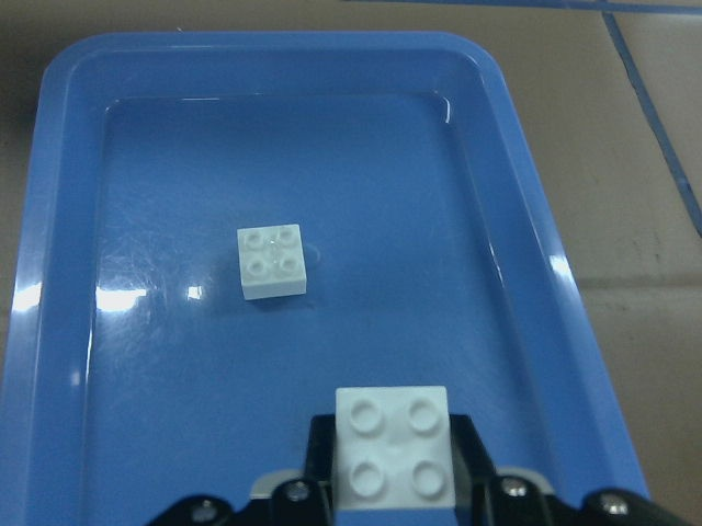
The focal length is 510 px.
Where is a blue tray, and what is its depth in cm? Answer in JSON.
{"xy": [157, 388], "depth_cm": 24.2}
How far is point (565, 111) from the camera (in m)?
0.354
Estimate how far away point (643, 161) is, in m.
0.342
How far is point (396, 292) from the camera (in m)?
0.278
